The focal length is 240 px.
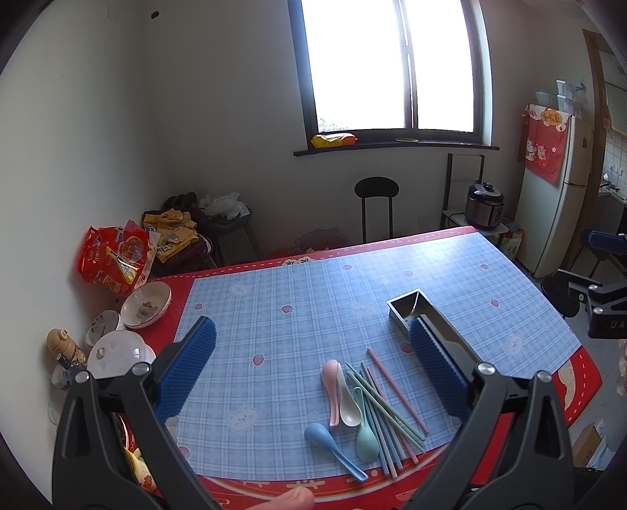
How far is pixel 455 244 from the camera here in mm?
740

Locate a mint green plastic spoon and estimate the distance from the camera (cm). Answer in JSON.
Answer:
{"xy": [366, 430], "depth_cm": 32.2}

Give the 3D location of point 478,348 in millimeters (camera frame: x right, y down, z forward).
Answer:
(370, 216, 416)

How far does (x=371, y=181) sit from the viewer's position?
1255mm

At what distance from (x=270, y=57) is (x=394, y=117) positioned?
0.868m

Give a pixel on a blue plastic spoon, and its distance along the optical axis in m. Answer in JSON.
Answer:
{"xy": [329, 441], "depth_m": 0.313}

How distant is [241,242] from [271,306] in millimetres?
950

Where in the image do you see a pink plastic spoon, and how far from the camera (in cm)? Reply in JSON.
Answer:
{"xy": [331, 387], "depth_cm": 40.4}

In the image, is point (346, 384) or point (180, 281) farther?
point (180, 281)

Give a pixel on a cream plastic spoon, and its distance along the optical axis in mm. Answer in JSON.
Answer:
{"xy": [349, 404], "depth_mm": 372}

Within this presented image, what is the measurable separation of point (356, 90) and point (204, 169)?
1034mm

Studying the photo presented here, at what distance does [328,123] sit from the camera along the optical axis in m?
1.329

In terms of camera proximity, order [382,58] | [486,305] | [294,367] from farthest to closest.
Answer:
[382,58], [486,305], [294,367]

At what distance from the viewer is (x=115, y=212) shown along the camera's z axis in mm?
722

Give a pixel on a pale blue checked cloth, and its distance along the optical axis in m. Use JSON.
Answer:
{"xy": [298, 314], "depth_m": 0.587}

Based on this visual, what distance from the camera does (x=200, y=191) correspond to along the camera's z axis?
4.258 feet

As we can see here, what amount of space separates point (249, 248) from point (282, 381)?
45.76 inches

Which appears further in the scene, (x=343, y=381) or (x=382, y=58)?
(x=382, y=58)

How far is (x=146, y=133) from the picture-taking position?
94.2 cm

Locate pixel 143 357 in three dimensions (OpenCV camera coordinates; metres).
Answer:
(-0.379, 0.234, 0.403)

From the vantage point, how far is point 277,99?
3.638ft

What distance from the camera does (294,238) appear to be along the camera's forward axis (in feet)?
5.069
